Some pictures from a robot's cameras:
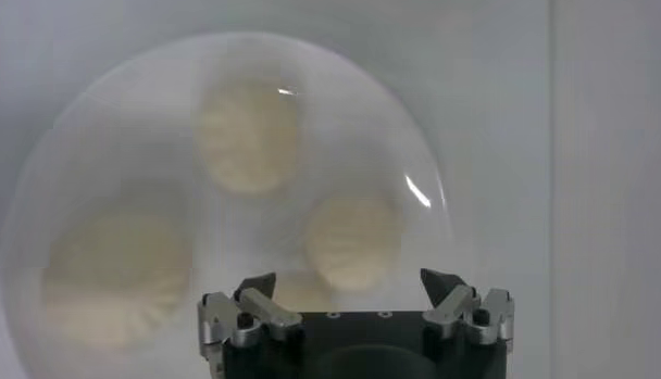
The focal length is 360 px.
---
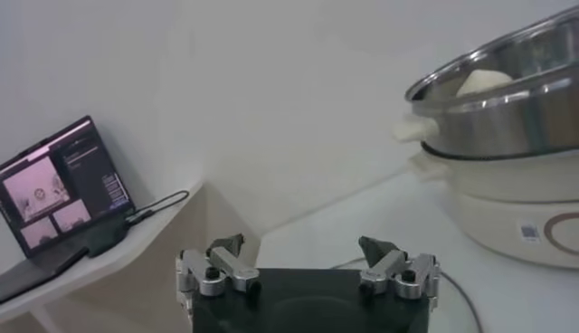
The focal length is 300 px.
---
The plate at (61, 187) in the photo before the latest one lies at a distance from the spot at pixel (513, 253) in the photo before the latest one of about four hundred one millimetres.
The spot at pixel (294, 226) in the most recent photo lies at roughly seven hundred forty millimetres from the camera.
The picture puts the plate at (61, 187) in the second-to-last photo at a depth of two hundred twenty-four millimetres.
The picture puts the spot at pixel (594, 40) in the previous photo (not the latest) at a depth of four hundred seventeen millimetres.
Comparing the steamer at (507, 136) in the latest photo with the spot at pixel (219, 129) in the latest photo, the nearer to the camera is the steamer at (507, 136) in the latest photo.
